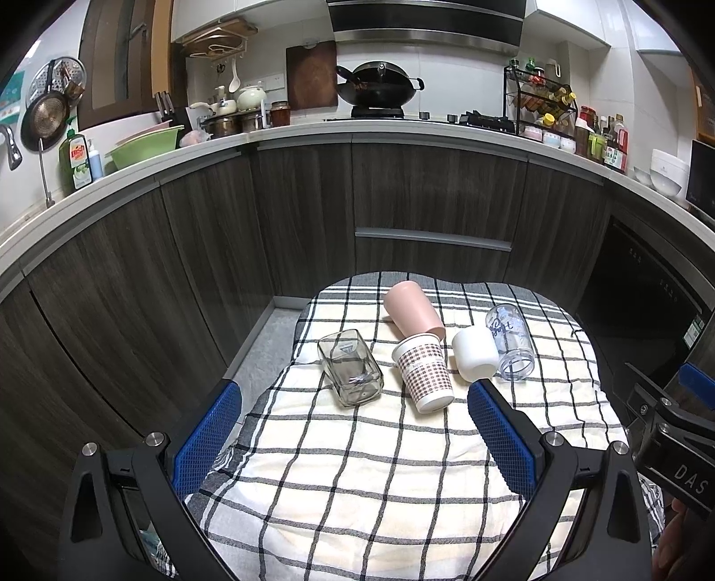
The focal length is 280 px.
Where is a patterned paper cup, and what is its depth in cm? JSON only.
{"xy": [418, 358], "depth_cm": 35.1}
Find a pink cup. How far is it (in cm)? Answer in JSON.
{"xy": [408, 305], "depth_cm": 44.1}
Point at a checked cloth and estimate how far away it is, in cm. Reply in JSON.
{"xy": [376, 491], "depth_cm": 26.1}
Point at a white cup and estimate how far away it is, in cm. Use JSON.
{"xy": [473, 346], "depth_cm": 36.6}
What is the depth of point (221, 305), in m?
0.84
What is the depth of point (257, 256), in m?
1.05
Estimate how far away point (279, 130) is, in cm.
76.9
